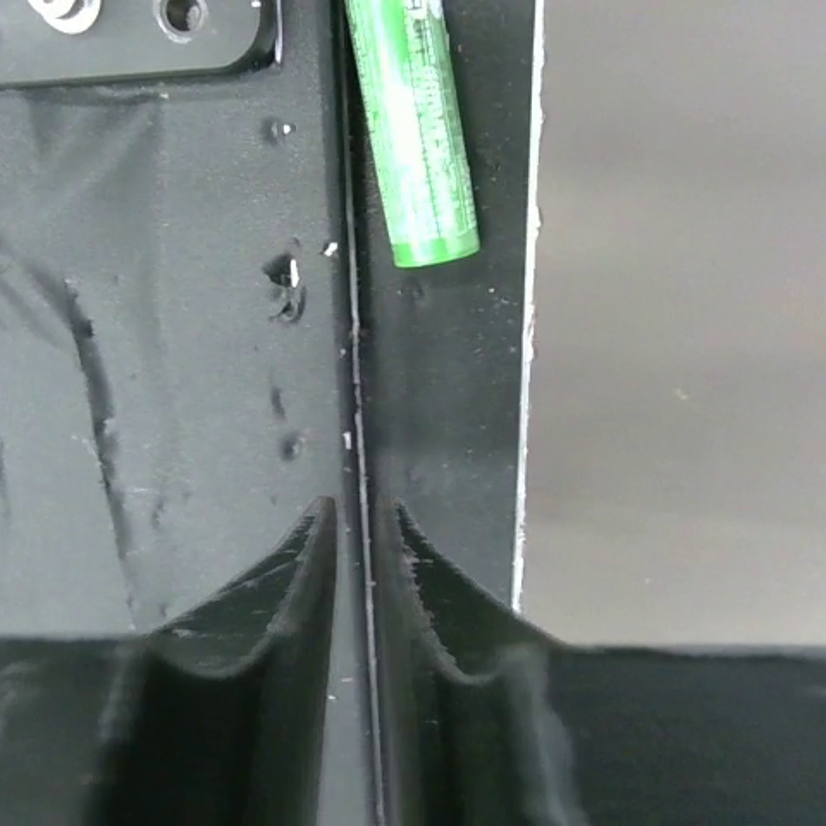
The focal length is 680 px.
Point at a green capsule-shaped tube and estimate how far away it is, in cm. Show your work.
Position in the image: (401, 42)
Endpoints: (371, 136), (460, 120)
Size in the image = sqrt((460 - 371)^2 + (136 - 120)^2) = 90 px
Real size: about 1.8 cm
Distance = focal length * real size / size in the image = 680 * 1.8 / 90 = 13.6 cm
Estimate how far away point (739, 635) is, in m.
0.166
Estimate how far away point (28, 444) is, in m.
0.161
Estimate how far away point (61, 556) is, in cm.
17.2
